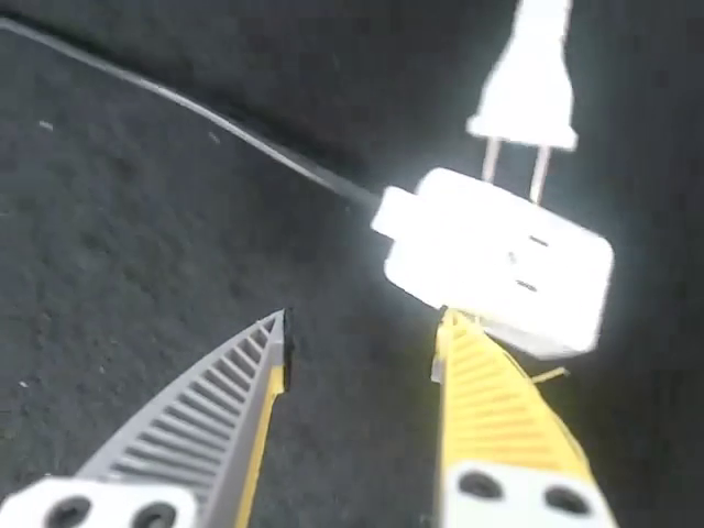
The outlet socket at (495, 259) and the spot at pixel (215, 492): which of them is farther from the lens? The outlet socket at (495, 259).
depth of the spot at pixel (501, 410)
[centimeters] 9.2 cm.
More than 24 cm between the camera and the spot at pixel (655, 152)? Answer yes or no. No.
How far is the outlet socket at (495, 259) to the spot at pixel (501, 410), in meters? 0.040 m.
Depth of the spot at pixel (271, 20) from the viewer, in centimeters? 13.6 cm.
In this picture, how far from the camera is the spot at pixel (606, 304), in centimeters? 14.3 cm.
